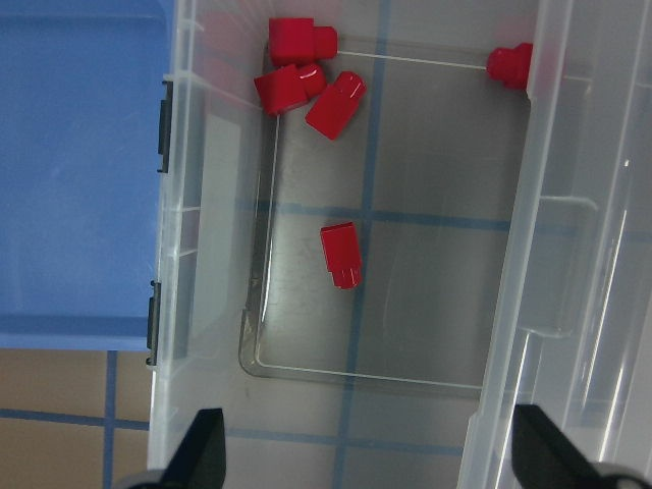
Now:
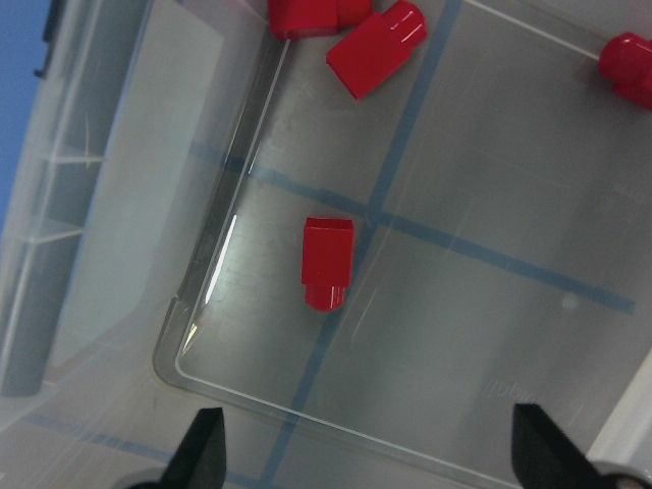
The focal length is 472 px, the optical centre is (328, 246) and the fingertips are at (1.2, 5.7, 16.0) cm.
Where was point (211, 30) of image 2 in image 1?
[233, 124]
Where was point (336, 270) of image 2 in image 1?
[350, 256]
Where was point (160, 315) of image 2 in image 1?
[238, 322]
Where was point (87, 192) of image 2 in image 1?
[196, 226]
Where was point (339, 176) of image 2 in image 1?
[336, 194]
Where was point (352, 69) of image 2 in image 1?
[324, 123]
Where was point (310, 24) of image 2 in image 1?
[289, 102]
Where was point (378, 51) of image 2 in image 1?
[337, 107]
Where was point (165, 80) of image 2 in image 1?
[217, 159]
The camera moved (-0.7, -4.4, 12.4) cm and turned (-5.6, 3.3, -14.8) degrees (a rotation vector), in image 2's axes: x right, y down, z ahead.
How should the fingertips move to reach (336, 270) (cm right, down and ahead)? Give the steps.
Match in image 1: (350, 256)
Lens distortion: small
Without the rotation = (350, 256) rotated by (5.6, -3.3, 14.8) degrees = (326, 212)
Parallax in y = 212 − 270 = -58 px
Pixels from centre = 212 − 246 = -34 px
Depth = (focal length × move down − pixels from centre × move ahead) / parallax = (472 × (-4.4) − (-34) × 12.4) / (-58) = (-2076.8 − (-421.6)) / (-58) = -1655.2 / (-58) = 28.5 cm
Right of the camera = (x − centre x) × depth / focal length = (336 − 328) × 28.5 / 472 = 0.5 cm
Down from the camera = (y − centre y) × depth / focal length = (270 − 246) × 28.5 / 472 = 1.4 cm
From the fingertips = (right, down, depth) − fingertips = (0.5, 1.4, 28.5) − (1.2, 5.7, 16.0) = (-0.7, -4.3, 12.5) cm
Between the fingers? no
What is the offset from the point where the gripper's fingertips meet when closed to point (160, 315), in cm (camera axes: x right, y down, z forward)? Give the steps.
Match in image 1: (238, 322)
Lens distortion: small
Without the rotation = (238, 322) rotated by (5.6, -3.3, 14.8) degrees = (200, 247)
Parallax in y = 247 − 315 = -68 px
Pixels from centre = 247 − 246 = 1 px
Depth = (focal length × move down − pixels from centre × move ahead) / parallax = (472 × (-4.4) − 1 × 12.4) / (-68) = (-2076.8 − 12.4) / (-68) = -2089.2 / (-68) = 30.7 cm
Right of the camera = (x − centre x) × depth / focal length = (160 − 328) × 30.7 / 472 = -10.9 cm
Down from the camera = (y − centre y) × depth / focal length = (315 − 246) × 30.7 / 472 = 4.5 cm
From the fingertips = (right, down, depth) − fingertips = (-10.9, 4.5, 30.7) − (1.2, 5.7, 16.0) = (-12.1, -1.2, 14.7) cm
Between the fingers? no
